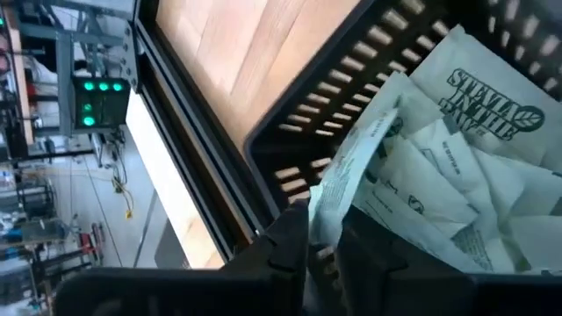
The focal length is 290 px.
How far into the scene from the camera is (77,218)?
4.481 m

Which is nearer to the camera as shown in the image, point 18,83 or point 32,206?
point 18,83

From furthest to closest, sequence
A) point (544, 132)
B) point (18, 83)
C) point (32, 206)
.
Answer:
point (32, 206)
point (18, 83)
point (544, 132)

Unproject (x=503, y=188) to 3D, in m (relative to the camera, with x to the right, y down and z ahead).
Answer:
(0.079, 0.010, 0.101)

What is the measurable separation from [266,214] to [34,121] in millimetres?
3774

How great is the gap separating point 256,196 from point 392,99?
133mm

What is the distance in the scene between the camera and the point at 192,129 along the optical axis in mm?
264

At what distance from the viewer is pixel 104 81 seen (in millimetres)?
2802

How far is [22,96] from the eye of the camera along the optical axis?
2631 mm

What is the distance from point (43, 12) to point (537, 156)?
350.2cm

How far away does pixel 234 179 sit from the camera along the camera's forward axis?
226 mm

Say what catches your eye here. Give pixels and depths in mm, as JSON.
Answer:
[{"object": "bin", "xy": [352, 96], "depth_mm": 129}]

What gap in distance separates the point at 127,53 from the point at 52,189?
16.007ft

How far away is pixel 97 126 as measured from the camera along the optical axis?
303.0cm

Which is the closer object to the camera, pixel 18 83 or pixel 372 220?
pixel 372 220

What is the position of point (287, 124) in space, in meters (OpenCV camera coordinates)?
(0.002, -0.018, 0.136)

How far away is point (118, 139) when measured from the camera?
340.3cm

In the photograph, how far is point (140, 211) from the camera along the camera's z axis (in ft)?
10.593
